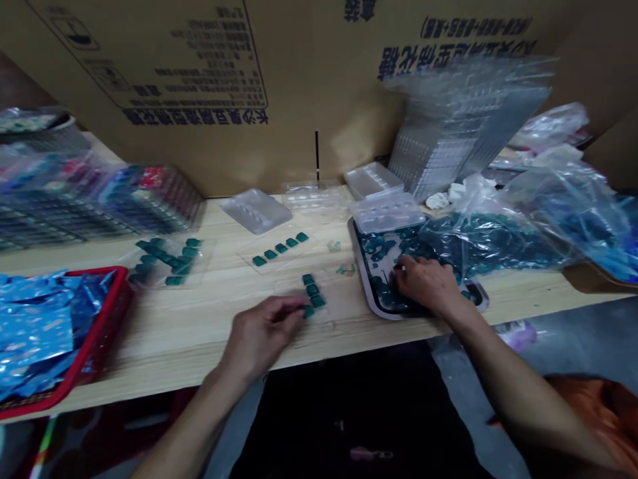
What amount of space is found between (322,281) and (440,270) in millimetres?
203

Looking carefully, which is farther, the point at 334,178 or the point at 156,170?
the point at 334,178

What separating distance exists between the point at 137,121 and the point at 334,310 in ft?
1.794

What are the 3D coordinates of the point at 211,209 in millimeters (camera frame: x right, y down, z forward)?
(-272, -101, 562)

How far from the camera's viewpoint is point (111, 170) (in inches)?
17.95

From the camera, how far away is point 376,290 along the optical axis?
1.208 ft

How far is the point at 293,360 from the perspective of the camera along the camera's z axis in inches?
12.09

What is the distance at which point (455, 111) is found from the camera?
34.3cm

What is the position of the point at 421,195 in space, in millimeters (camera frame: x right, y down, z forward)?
(253, -143, 507)

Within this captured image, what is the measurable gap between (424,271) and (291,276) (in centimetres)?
23.7

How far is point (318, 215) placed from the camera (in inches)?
20.55

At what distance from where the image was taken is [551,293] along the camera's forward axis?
0.353 m

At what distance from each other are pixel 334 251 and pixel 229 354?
28.3 cm

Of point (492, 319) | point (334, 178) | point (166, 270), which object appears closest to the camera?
point (492, 319)

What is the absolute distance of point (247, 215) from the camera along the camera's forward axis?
0.512 m

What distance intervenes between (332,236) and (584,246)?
18.49 inches

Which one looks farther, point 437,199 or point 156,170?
point 437,199

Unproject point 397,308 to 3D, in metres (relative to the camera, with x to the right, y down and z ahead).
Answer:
(0.135, 0.157, 0.352)

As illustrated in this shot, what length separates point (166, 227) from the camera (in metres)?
0.483

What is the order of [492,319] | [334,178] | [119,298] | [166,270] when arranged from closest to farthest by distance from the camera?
[492,319] → [119,298] → [166,270] → [334,178]

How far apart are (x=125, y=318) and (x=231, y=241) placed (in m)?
0.237

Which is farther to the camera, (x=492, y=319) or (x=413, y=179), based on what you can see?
(x=413, y=179)

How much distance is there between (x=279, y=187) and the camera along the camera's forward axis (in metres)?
0.560
